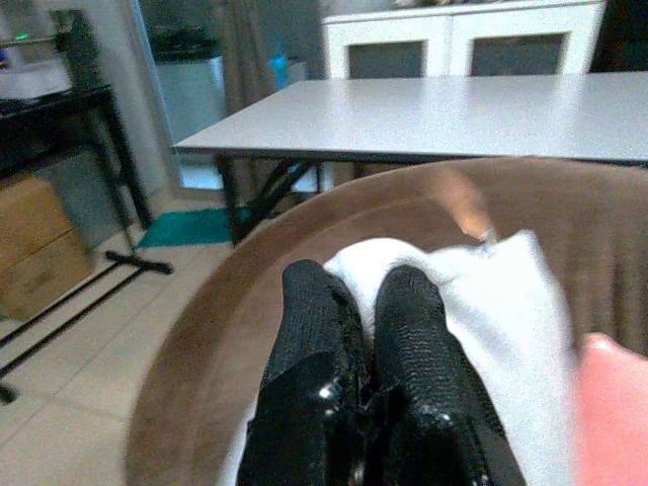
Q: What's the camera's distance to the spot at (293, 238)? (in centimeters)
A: Around 49.3 cm
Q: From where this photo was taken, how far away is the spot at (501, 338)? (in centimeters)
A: Around 10.2 cm
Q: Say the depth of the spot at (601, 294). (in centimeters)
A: Around 45.2 cm
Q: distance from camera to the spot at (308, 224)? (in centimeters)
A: Around 50.5 cm
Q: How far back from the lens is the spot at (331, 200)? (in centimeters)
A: Around 52.4 cm
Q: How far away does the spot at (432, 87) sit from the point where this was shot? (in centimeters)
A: Around 104.5 cm
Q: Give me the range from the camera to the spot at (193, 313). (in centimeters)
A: Around 43.3 cm
